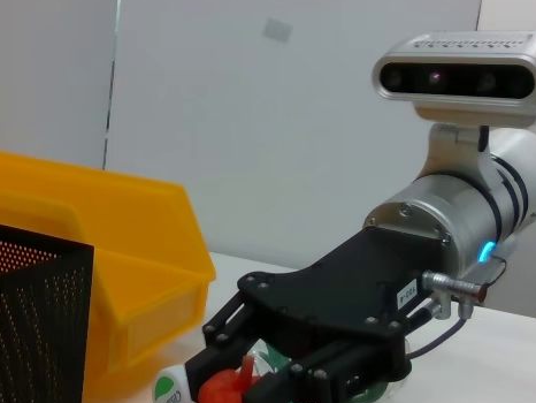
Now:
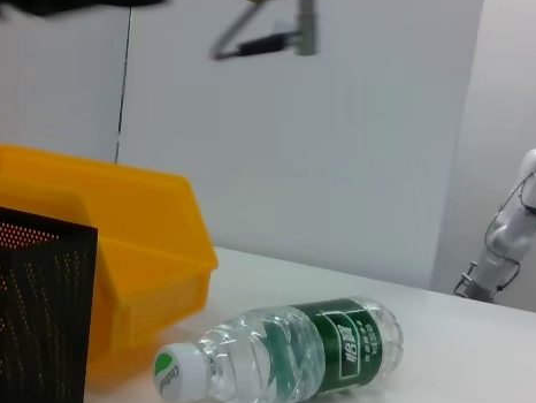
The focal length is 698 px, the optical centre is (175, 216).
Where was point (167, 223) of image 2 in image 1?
[162, 234]
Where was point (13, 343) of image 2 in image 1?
[4, 373]
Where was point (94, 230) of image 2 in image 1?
[90, 248]
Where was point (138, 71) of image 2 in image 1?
[127, 73]
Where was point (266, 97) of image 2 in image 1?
[259, 99]
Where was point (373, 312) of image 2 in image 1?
hidden
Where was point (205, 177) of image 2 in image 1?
[197, 182]
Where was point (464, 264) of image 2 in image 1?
hidden
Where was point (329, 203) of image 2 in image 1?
[324, 207]
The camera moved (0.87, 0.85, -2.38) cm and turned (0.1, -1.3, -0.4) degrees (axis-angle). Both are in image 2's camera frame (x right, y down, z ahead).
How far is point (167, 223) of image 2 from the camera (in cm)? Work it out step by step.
In image 1: (162, 234)
Lens distortion: small
With the camera's turn undone = (162, 234) rotated by (-0.1, 1.3, 0.4) degrees = (178, 235)
Shift in y = 235 - 223 = 12 px
Pixels from centre = 235 - 216 = 19 px
Depth = (focal length * move down - pixels from centre * move ahead) / shift = (698 * 0.85 - 19 * (-2.38)) / 12 = (593.3 - (-45.22)) / 12 = 638.52 / 12 = 53.2 cm
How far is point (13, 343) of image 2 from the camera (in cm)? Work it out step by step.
In image 1: (4, 373)
Lens distortion: small
With the camera's turn undone = (4, 373) rotated by (-0.1, 1.3, 0.4) degrees = (20, 372)
Shift in y = 372 - 343 = 29 px
Pixels from centre = 372 - 216 = 156 px
Depth = (focal length * move down - pixels from centre * move ahead) / shift = (698 * 0.85 - 156 * (-2.38)) / 29 = (593.3 - (-371.28)) / 29 = 964.58 / 29 = 33.3 cm
